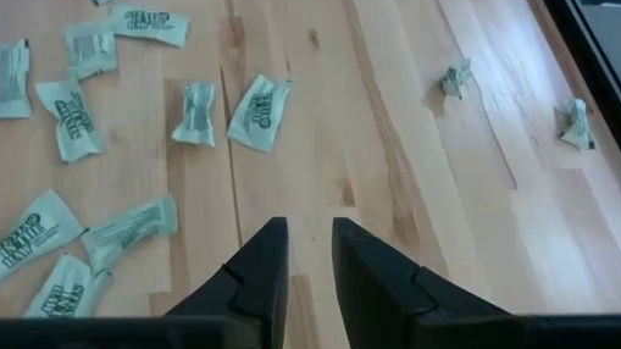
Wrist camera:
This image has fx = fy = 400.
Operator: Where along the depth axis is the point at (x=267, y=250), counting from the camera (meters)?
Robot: The depth is 0.083 meters.
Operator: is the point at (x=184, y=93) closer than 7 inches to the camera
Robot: no
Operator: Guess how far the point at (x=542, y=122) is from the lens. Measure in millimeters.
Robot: Roughly 374 millimeters.
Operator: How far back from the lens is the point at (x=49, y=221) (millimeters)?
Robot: I'd estimate 230 millimeters.
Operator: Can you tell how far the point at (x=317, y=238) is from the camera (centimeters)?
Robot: Its depth is about 27.4 centimeters.
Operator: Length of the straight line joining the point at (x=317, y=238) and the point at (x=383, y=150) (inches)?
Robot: Around 3.6 inches.
